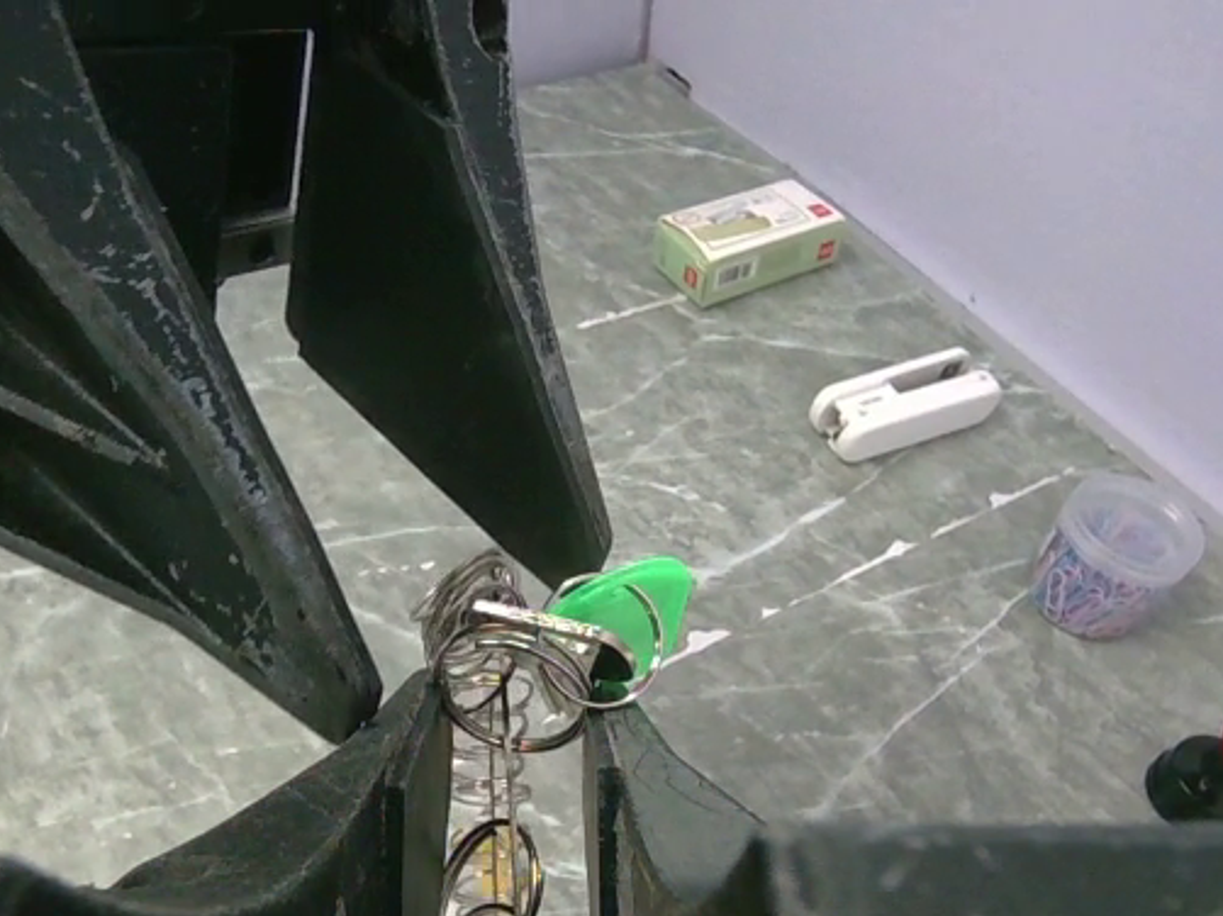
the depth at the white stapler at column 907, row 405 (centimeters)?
51.0 centimeters
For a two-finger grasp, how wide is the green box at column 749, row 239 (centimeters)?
6.3 centimeters
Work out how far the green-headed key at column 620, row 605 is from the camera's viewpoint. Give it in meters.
0.131 meters
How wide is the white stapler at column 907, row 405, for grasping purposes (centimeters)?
4.4 centimeters
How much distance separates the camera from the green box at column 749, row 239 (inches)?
22.9 inches
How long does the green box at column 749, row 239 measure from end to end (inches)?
4.7 inches
